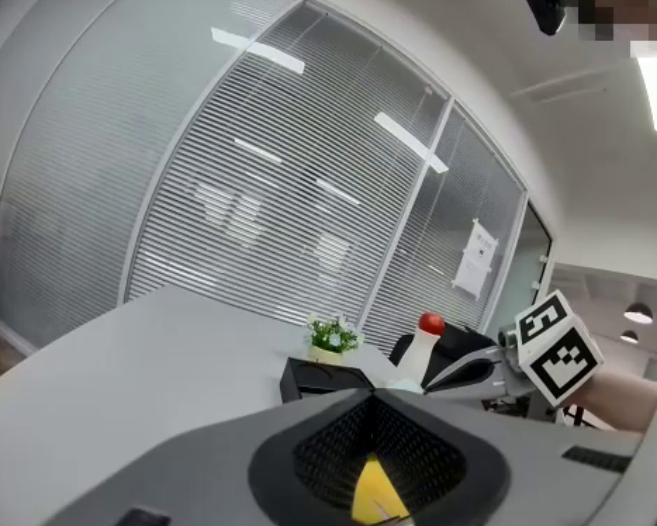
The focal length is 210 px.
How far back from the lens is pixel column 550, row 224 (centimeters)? Around 152.4 centimeters.
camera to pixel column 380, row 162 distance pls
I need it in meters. Looks like 1.045 meters.
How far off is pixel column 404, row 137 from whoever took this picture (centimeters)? I'd say 106.4 centimeters.
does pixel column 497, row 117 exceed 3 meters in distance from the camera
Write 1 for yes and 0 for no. 0
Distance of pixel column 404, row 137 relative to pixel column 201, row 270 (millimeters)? That's roughly 1225 millimeters.
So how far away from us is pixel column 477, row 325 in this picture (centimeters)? 139.4 centimeters.
